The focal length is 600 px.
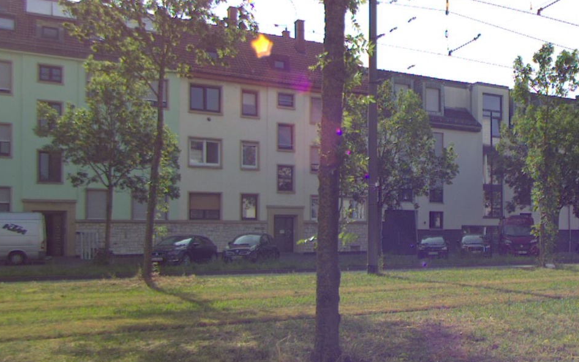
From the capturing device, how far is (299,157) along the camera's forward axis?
39.5 meters

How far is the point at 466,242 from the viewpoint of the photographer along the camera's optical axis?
103 ft

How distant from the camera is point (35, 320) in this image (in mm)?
8743

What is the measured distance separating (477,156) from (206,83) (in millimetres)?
20605

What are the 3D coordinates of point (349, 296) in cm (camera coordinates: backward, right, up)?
(-1085, 109, -202)

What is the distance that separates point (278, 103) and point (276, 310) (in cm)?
3098

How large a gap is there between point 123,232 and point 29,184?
16.9ft

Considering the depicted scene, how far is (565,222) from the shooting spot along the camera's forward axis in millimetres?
47665

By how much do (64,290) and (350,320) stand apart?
7197 mm

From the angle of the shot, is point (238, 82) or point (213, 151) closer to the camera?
point (238, 82)

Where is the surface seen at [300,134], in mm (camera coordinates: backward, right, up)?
(-39681, 805, 2903)

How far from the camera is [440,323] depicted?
293 inches

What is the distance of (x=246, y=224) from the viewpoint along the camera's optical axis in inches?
1503

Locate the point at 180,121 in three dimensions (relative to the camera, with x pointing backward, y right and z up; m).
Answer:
(-37.24, -6.18, 3.28)

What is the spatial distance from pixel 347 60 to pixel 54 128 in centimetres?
2548

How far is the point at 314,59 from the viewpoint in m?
5.39

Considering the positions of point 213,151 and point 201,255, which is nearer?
point 201,255

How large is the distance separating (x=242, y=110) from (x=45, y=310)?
2938 centimetres

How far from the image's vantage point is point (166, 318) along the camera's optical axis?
336 inches

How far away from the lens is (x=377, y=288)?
11885 millimetres

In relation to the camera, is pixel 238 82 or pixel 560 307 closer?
pixel 560 307

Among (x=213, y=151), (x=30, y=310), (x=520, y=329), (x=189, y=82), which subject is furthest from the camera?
(x=213, y=151)

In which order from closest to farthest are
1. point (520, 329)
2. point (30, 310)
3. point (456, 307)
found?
point (520, 329) → point (456, 307) → point (30, 310)
